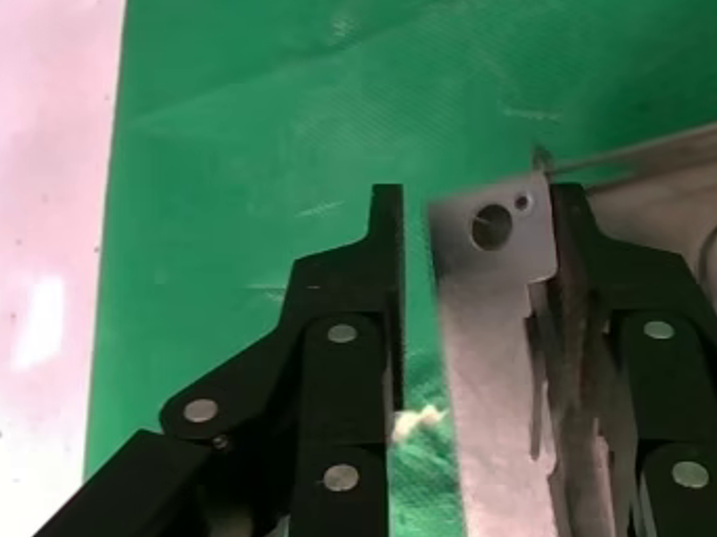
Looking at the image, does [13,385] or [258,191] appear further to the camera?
[13,385]

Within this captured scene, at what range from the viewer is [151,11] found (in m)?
0.296

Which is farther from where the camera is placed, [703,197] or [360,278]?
[703,197]

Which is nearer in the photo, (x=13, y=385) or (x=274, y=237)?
(x=274, y=237)

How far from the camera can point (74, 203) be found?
0.503m

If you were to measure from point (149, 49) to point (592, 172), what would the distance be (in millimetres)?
161

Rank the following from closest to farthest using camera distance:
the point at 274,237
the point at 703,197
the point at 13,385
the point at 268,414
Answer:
the point at 268,414 → the point at 703,197 → the point at 274,237 → the point at 13,385

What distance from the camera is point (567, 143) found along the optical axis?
0.198 meters

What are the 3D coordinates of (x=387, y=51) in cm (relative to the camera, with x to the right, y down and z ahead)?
(0.8, -5.7, 23.5)

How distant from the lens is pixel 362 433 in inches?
4.12

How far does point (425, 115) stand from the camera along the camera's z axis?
8.75 inches

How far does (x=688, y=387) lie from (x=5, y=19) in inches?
23.14

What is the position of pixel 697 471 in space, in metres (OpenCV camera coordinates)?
(0.035, 0.021, 0.095)

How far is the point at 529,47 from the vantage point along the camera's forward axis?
0.210 meters

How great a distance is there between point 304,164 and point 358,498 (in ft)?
0.507

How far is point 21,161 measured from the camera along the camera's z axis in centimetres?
54.3

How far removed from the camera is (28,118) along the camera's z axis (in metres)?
0.552

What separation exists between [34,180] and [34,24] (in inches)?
4.52

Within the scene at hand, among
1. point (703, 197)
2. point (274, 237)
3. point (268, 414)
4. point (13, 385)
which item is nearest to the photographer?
point (268, 414)

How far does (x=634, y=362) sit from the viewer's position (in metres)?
0.112

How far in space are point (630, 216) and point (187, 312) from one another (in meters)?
0.124

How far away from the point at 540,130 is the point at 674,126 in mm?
31

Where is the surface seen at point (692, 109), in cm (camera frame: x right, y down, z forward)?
(7.0, -3.3, 18.3)
